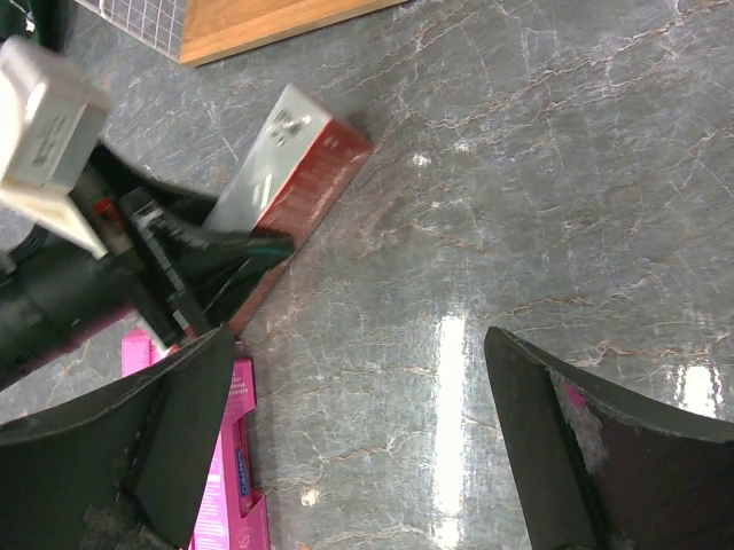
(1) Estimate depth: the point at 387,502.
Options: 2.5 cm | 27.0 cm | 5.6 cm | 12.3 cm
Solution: 27.0 cm
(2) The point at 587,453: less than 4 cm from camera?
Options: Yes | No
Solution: No
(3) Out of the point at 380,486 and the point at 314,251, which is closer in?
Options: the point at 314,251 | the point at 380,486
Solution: the point at 380,486
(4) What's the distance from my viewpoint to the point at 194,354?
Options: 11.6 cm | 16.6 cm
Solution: 11.6 cm
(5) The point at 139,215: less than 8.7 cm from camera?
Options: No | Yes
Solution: No
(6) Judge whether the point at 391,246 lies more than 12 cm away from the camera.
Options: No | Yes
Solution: Yes
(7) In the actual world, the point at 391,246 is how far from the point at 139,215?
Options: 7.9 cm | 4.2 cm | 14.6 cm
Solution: 14.6 cm
